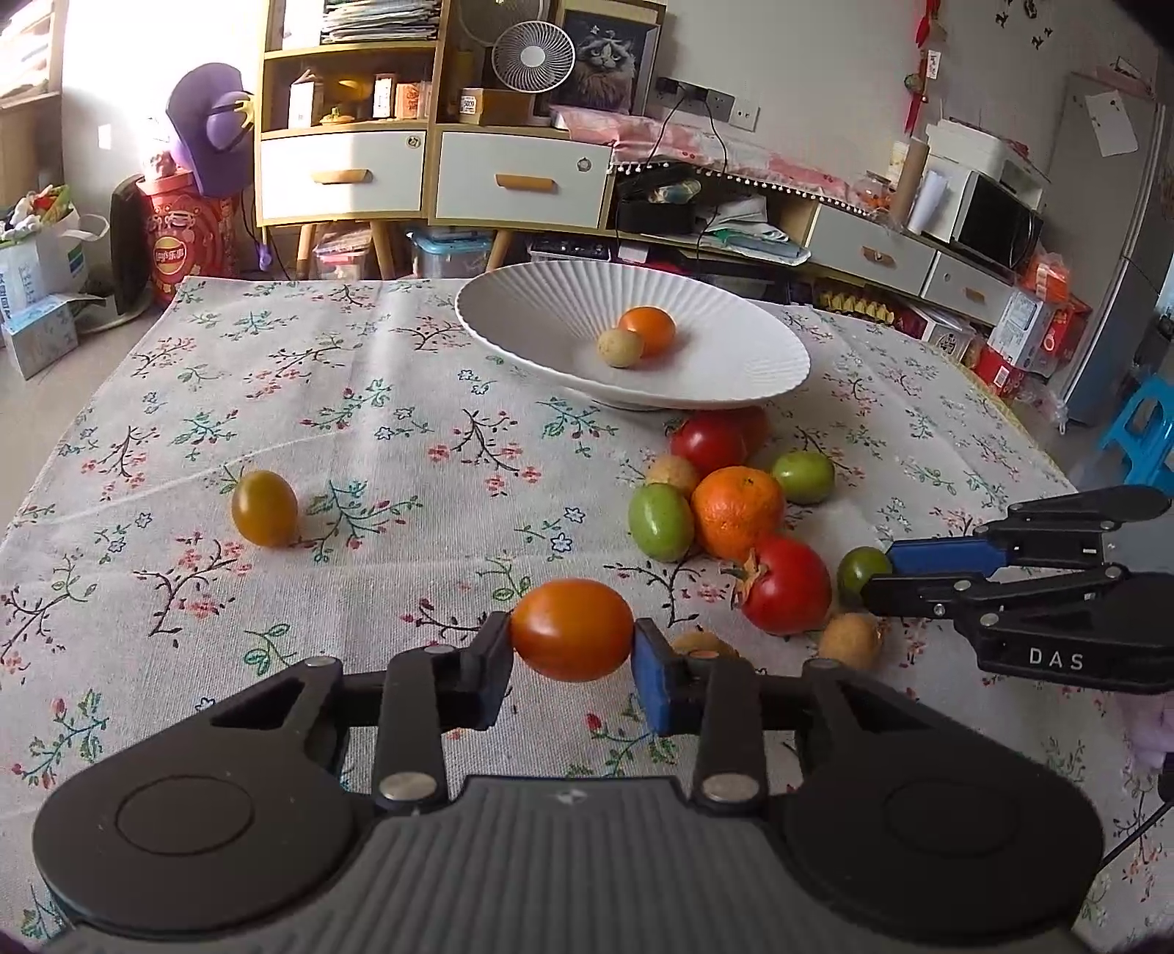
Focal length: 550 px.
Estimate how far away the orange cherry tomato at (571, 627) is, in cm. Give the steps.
True span ≈ 2.8 cm
Opposite edges: (571, 578), (571, 682)
Span in pixels = 682 - 578 = 104 px
Depth = focal length * true span / span in pixels = 550 * 2.8 / 104 = 14.8 cm
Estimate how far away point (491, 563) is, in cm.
21.0
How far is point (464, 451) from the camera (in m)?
0.26
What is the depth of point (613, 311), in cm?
36.2
